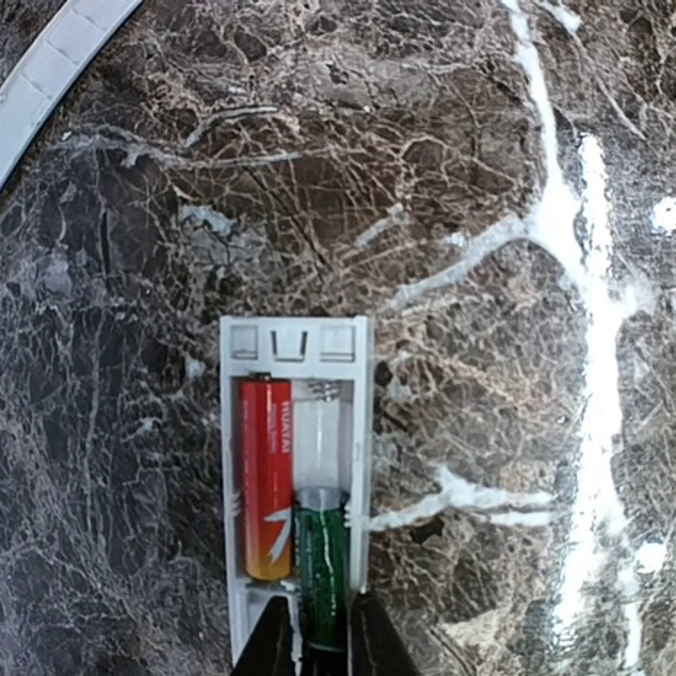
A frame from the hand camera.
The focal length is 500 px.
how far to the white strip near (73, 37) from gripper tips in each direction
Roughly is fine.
left 8 cm, up 13 cm and forward 9 cm
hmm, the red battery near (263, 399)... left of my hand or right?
left
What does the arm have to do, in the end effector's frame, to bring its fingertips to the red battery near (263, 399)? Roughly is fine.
left 1 cm, up 4 cm and forward 2 cm
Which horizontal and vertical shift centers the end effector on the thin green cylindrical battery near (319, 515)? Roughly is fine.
left 0 cm and up 2 cm
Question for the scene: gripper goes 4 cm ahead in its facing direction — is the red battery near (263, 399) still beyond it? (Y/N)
N
